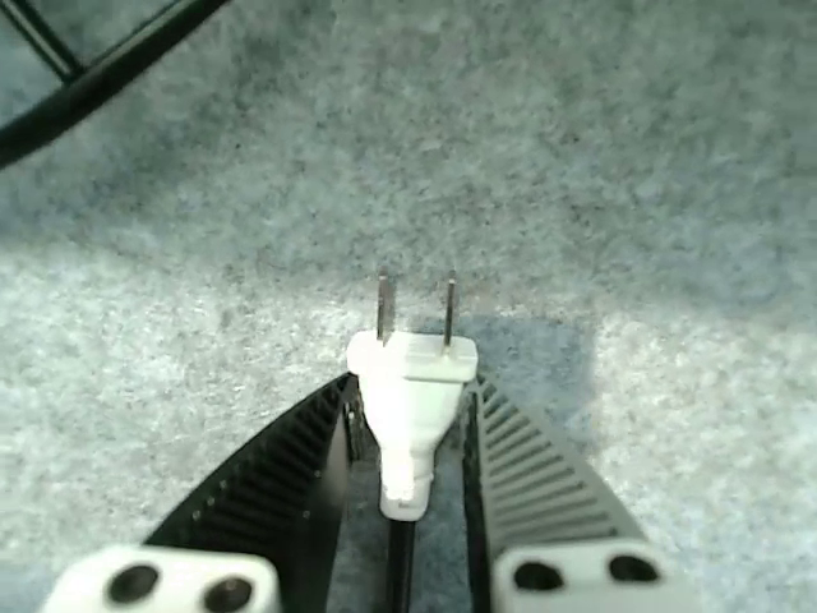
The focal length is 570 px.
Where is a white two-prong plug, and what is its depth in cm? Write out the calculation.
Location: (409, 391)
Endpoints: (351, 372), (457, 411)
Size in the image = sqrt((457 - 351)^2 + (411 - 372)^2) = 113 px
Actual size: about 2.2 cm
Depth = focal length * actual size / size in the image = 570 * 2.2 / 113 = 11.1 cm
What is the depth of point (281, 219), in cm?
10.2
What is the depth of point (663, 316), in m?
0.11
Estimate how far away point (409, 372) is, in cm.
10.7
